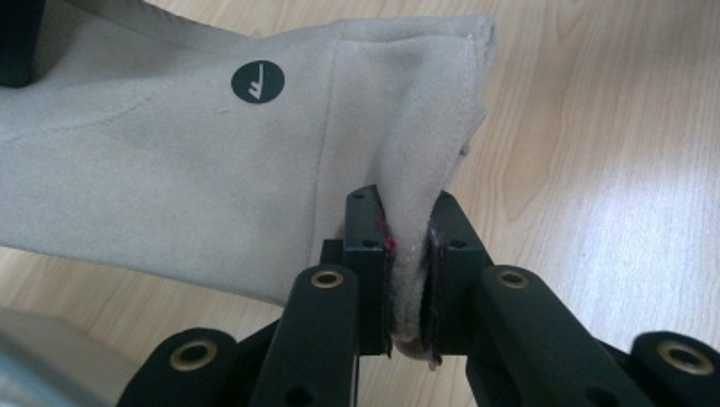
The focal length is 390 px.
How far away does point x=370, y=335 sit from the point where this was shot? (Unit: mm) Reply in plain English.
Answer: In camera coordinates, point x=370, y=335 has a depth of 79 millimetres.
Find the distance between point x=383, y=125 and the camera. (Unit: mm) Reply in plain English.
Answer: The photo places point x=383, y=125 at a depth of 126 millimetres.
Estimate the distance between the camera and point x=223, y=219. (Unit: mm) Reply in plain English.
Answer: By my estimate, point x=223, y=219 is 121 millimetres from the camera.
